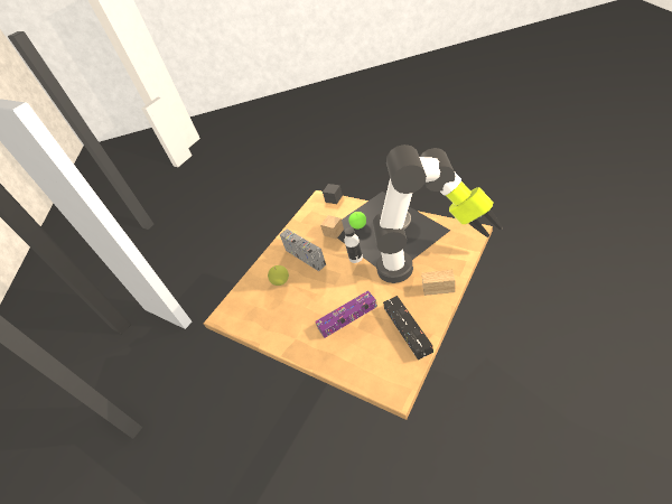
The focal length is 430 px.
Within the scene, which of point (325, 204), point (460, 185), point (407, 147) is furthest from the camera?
point (325, 204)

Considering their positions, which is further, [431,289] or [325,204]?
[325,204]

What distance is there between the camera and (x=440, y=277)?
1.25m

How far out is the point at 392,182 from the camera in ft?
3.52

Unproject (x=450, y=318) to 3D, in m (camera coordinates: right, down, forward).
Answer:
(0.325, 0.188, 1.220)

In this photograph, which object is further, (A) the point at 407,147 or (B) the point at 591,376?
(B) the point at 591,376

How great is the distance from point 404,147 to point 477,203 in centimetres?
28.6

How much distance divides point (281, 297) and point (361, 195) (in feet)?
5.14

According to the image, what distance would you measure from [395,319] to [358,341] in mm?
122

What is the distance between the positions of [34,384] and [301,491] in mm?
1616

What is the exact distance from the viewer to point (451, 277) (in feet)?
4.07

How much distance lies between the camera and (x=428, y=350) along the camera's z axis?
3.702ft

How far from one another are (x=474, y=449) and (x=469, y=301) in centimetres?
69.6

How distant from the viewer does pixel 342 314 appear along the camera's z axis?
125.0cm

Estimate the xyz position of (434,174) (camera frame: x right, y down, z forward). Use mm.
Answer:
(265, -211, 1167)

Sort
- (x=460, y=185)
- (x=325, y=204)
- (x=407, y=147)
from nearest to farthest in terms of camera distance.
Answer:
(x=407, y=147) → (x=460, y=185) → (x=325, y=204)

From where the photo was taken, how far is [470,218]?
49.53 inches

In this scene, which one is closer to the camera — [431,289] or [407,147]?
[407,147]

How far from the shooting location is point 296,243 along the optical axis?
1.43 meters

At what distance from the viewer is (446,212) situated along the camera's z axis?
2.56 metres

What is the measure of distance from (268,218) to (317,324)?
1713 millimetres

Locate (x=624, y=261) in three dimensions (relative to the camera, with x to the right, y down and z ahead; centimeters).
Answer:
(138.1, 4.5, 207.5)

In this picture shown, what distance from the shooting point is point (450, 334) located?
1.99 m
